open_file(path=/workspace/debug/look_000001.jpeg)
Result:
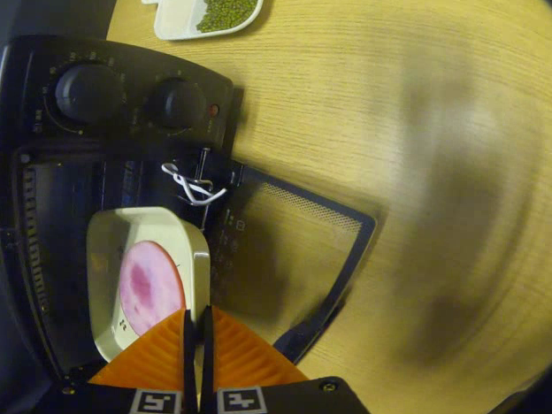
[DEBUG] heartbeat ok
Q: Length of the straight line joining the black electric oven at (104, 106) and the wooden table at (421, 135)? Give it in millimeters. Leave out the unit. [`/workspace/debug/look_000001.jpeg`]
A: 194
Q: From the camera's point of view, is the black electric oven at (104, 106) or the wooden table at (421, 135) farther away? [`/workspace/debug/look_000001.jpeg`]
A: wooden table
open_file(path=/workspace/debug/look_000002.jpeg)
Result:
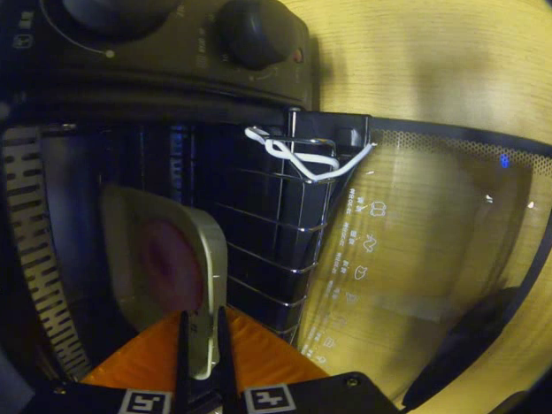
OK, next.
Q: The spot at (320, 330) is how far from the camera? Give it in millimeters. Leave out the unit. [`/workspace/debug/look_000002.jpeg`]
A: 214
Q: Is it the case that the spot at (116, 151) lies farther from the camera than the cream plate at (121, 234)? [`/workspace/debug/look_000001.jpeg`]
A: Nope
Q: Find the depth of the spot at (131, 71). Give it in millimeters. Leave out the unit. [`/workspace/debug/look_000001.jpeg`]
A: 132
